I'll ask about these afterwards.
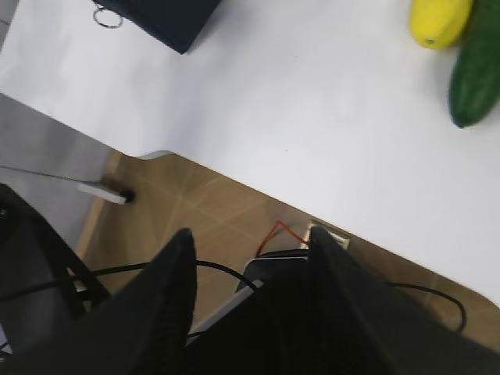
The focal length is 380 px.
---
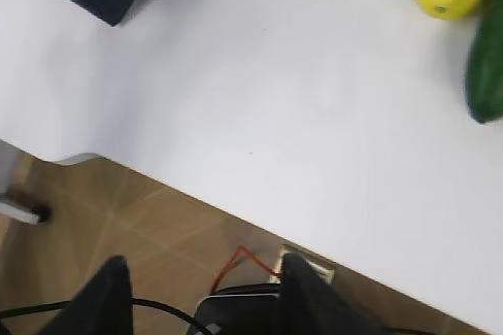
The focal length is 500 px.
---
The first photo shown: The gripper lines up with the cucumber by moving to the right.
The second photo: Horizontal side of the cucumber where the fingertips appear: left
